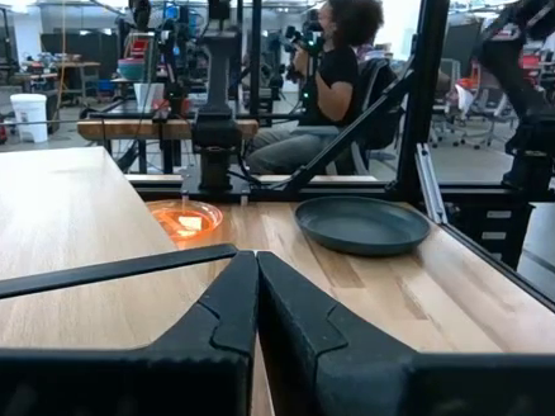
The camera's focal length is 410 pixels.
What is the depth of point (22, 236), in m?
0.253
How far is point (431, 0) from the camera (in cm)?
64.9
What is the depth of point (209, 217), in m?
0.682
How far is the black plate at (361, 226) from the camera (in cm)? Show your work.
Actual size ≈ 19.5 cm
Edges: (296, 217), (426, 235)
Size in pixels = sqrt((426 - 296)^2 + (235 - 217)^2) = 131 px
Depth = focal length * actual size / size in pixels = 410 * 19.5 / 131 = 61.0 cm
